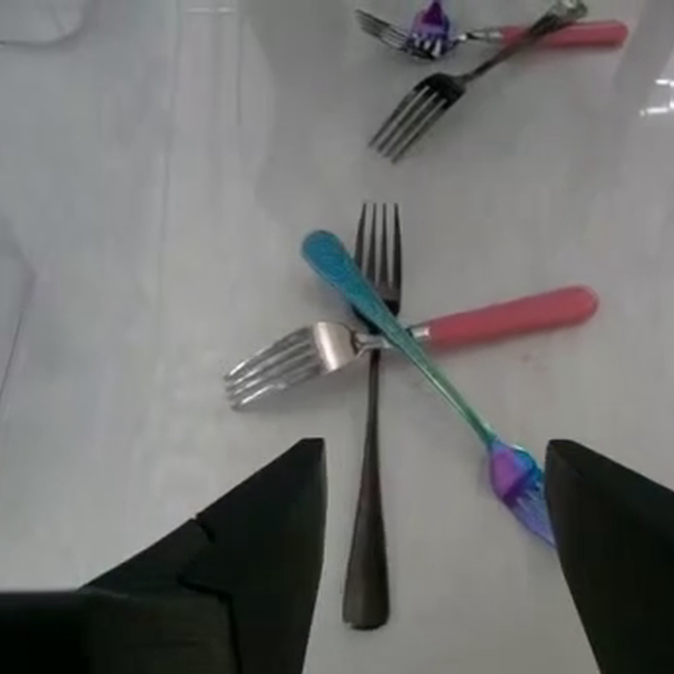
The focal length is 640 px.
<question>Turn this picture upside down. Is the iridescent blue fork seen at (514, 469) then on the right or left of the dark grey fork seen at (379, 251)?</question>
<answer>left</answer>
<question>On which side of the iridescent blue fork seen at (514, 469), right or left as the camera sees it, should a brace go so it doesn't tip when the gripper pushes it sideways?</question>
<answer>right</answer>
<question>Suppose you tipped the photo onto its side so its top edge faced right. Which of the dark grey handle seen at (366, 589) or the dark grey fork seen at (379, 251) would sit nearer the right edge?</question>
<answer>the dark grey fork</answer>
